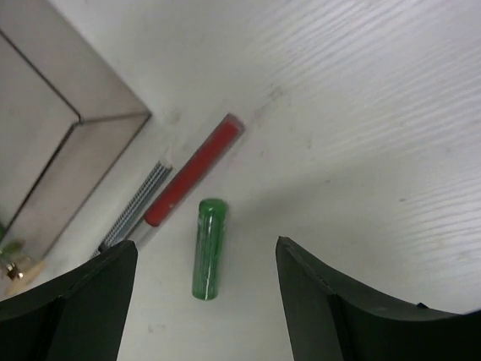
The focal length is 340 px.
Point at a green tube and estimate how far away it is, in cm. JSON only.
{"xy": [212, 209], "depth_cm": 21.4}
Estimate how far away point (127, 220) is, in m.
0.249
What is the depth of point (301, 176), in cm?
19.8
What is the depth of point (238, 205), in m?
0.217
